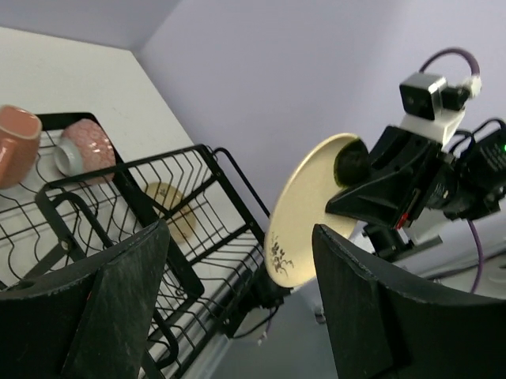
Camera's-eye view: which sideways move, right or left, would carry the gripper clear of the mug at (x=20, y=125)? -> right
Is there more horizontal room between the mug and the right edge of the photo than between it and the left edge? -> yes
